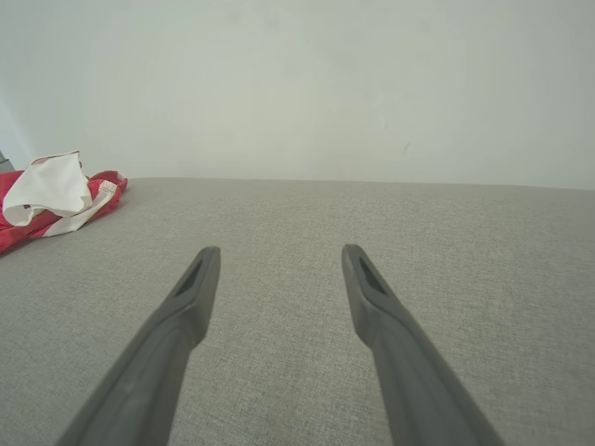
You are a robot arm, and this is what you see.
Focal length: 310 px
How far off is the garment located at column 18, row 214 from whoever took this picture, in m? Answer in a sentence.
It's 0.345 m away.
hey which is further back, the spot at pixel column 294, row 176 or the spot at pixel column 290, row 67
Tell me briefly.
the spot at pixel column 294, row 176
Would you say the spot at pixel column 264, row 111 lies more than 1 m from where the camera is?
No.
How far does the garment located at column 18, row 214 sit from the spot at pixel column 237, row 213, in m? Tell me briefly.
0.260 m or so.
